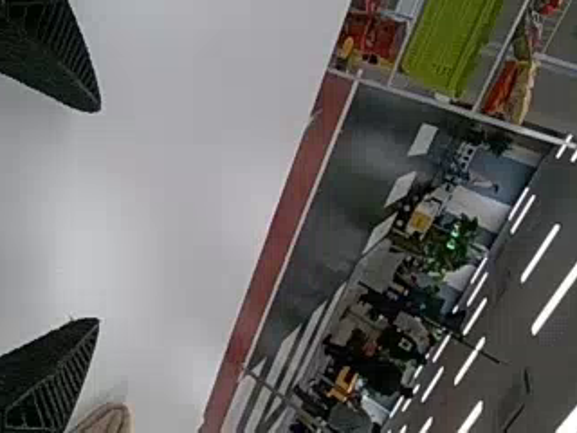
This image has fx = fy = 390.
| point (278, 174)/point (64, 177) closer to camera | point (64, 177) |
| lens-to-point (188, 242) distance (cm) | 38.8 |
| point (136, 331) vs point (484, 309) closest | point (136, 331) |
| viewer distance to point (325, 186) (cm) | 328.4 |
| point (318, 134) z distance from camera (cm) | 271.7 |
| range point (318, 134) to point (325, 186) (cm) | 65.9 |
| straight-line distance point (278, 174) to point (484, 309) (cm) | 893.3 |
